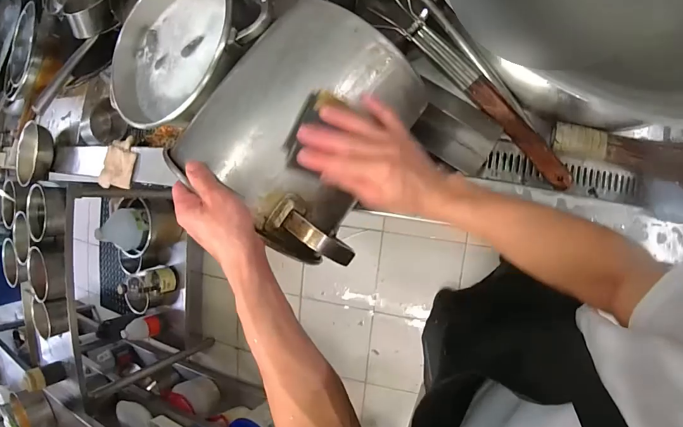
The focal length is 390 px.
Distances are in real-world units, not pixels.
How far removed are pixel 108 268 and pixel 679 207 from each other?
256.5 cm

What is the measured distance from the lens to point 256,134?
0.407 meters

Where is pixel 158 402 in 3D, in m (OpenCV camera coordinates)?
(-0.727, 0.685, 1.250)

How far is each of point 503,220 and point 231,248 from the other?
269 millimetres

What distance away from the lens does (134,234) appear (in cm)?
132.3

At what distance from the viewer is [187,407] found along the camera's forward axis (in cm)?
132.5

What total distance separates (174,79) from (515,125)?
53.2cm

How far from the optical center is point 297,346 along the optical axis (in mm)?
357

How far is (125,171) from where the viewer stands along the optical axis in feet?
2.664

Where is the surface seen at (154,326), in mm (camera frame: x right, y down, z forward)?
(-826, 460, 1508)

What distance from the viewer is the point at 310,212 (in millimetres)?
432

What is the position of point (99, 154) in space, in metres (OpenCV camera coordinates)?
(-0.624, -0.159, 0.858)

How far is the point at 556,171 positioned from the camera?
522 mm

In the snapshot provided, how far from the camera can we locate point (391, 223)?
4.608ft

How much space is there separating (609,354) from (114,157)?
99.7 centimetres

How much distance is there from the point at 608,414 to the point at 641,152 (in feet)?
1.673

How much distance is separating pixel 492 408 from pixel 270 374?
20.6 cm

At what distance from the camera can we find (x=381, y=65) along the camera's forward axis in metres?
0.411
